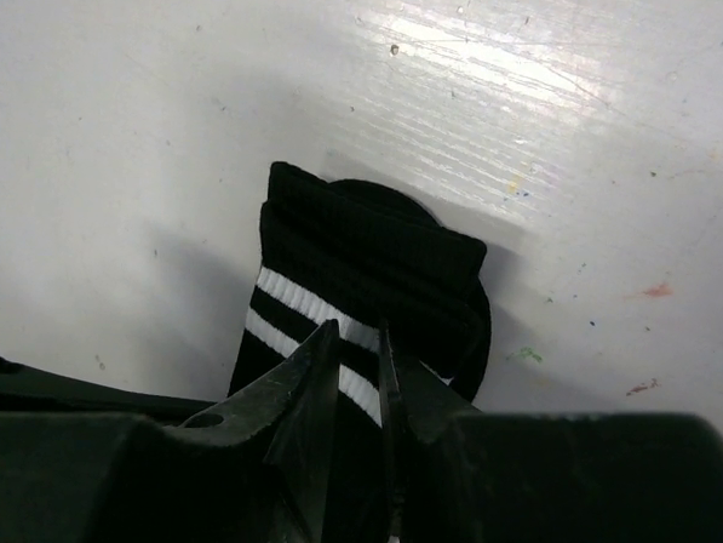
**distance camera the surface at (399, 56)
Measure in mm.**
Its depth is about 148 millimeters.

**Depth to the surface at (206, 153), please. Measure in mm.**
Looks like 197 millimeters.

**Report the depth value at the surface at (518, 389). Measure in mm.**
145 millimeters, roughly.

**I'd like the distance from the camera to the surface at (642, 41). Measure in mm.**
Somewhere near 115 millimeters.

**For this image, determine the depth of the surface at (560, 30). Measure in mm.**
124 millimeters.

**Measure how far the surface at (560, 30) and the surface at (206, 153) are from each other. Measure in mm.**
Roughly 138 millimeters.

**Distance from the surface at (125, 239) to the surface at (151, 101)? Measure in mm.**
Straight line: 68 millimeters.

